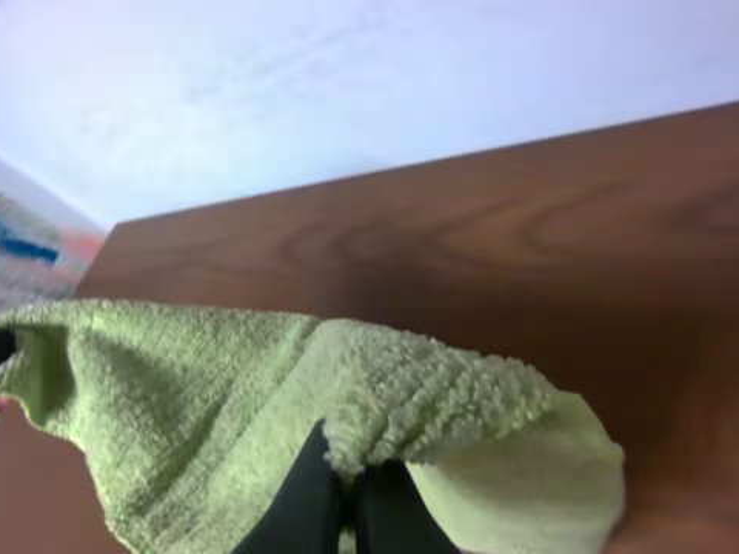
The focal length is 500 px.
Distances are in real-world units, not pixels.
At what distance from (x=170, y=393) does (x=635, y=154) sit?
0.378 metres

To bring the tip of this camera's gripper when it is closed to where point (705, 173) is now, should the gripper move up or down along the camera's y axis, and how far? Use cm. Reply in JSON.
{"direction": "up", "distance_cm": 10.7}

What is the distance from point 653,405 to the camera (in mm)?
300

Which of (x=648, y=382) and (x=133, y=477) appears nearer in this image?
(x=133, y=477)

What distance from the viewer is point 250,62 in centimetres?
52.9

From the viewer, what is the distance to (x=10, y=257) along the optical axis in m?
1.001

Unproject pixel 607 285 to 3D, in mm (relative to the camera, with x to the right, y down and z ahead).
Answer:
(165, 6, 354)

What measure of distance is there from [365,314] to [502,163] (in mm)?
190

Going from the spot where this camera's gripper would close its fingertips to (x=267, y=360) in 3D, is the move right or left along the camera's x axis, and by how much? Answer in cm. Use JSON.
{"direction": "left", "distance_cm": 3.5}

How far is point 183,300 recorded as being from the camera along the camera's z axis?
25.94 inches

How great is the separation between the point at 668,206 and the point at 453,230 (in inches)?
6.65

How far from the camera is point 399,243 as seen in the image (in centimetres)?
49.0

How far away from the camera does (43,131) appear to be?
0.805 meters

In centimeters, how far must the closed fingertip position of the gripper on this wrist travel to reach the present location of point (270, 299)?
47.5

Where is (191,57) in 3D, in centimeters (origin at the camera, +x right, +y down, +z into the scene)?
(-20.1, -24.8, 55.3)

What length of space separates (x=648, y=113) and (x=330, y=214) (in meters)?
0.325

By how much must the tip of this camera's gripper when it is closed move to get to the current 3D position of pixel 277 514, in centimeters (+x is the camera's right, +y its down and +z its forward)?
(-0.7, -0.3, -3.0)

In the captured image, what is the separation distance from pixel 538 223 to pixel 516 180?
5.6 centimetres

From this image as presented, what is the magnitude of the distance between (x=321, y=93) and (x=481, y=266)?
0.262m

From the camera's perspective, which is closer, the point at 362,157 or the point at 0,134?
the point at 362,157

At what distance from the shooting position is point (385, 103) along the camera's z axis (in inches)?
20.10

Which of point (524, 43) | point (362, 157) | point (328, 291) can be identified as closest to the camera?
point (524, 43)

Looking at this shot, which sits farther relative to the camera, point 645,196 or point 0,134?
point 0,134

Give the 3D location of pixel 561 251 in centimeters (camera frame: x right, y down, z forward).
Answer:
(14.6, -1.9, 38.8)

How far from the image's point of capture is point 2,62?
2.239ft

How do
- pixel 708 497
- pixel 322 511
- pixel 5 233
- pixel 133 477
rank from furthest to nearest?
pixel 5 233
pixel 708 497
pixel 133 477
pixel 322 511

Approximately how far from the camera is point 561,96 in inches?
17.13
